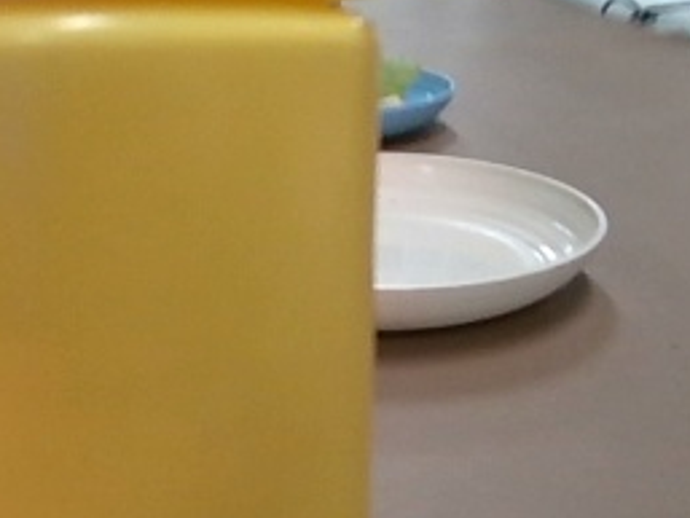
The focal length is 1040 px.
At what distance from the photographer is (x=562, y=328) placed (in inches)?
15.75

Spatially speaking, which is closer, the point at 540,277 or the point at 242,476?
the point at 242,476

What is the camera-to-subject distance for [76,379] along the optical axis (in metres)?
0.066

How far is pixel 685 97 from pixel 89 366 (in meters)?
0.814

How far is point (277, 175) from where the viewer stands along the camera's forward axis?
72mm

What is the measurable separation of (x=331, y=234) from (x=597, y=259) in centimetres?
41.3

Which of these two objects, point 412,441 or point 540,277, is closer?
point 412,441

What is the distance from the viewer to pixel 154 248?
0.220 feet

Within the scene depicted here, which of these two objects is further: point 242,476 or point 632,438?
point 632,438

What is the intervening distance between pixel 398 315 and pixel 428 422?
0.056m

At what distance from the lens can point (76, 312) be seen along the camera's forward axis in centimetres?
6.6

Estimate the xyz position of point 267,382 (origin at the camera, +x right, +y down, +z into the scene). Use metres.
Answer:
(-0.006, 0.009, 0.074)

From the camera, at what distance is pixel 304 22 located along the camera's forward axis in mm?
74

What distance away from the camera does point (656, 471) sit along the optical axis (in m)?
0.304

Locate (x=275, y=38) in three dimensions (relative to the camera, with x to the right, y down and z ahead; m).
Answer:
(-0.005, -0.015, 0.071)

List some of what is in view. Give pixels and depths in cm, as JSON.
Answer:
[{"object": "bottle", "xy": [22, 360], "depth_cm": 6.5}]

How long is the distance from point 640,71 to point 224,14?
0.925 meters

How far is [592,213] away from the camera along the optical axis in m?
0.463
